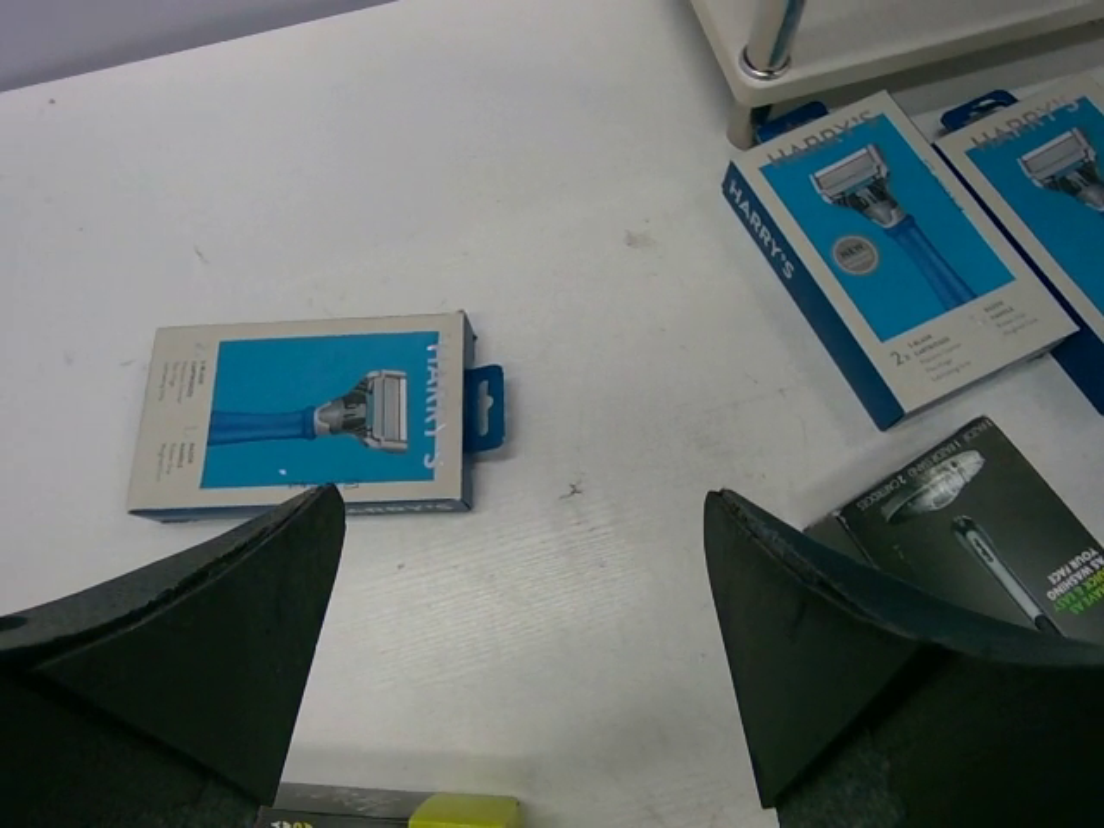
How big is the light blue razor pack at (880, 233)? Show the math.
Actual size ≈ 18.8 cm
Endpoints: (808, 124), (979, 381)
Apparent size = √((979 - 808)² + (381 - 124)²) = 309 px
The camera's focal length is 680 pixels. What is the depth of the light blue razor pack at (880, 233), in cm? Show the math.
Depth = focal length × actual size / apparent size = 680 × 18.8 / 309 = 41.4 cm
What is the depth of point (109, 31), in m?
0.50
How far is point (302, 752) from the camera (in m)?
0.36
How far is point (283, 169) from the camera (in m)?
0.48
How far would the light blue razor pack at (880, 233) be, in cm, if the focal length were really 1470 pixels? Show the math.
Depth = focal length × actual size / apparent size = 1470 × 18.8 / 309 = 89.4 cm
